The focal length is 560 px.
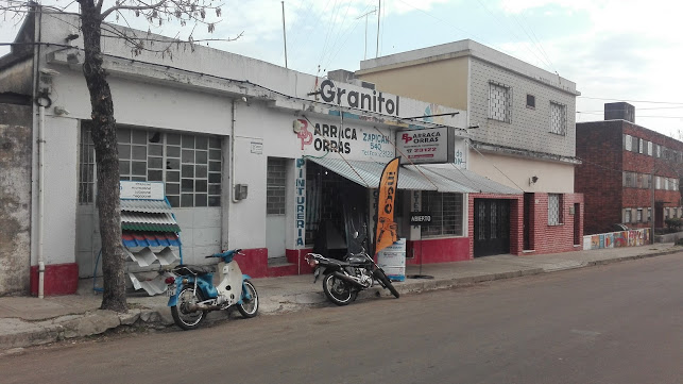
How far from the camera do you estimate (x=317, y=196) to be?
13961 mm

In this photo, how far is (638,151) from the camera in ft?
123

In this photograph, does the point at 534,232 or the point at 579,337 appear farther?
the point at 534,232

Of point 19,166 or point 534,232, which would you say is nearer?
point 19,166

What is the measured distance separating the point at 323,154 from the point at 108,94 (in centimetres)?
667

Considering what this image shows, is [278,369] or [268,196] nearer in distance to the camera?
[278,369]

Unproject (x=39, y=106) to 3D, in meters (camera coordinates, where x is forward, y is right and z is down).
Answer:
(8.97, -4.84, -1.36)

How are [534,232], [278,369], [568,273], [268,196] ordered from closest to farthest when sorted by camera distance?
1. [278,369]
2. [268,196]
3. [568,273]
4. [534,232]

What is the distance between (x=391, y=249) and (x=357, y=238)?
90 centimetres

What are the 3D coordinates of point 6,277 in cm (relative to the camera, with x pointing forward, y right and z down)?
(872, -522, 133)

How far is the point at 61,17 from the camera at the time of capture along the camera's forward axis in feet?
30.9

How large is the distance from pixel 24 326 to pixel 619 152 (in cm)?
3563

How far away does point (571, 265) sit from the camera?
19.4 m

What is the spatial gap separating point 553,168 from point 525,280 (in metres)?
9.84

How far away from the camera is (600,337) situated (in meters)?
7.53

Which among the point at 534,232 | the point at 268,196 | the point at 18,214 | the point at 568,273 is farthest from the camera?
the point at 534,232

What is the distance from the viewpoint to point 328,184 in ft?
46.9

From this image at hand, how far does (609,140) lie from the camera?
3569cm

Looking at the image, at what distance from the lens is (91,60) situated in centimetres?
777

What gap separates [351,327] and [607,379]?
365 centimetres

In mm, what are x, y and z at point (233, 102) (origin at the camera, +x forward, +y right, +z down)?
(11773, -2284, -1881)

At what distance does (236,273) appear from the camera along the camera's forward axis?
883cm

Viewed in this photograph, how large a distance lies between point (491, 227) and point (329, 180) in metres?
8.76
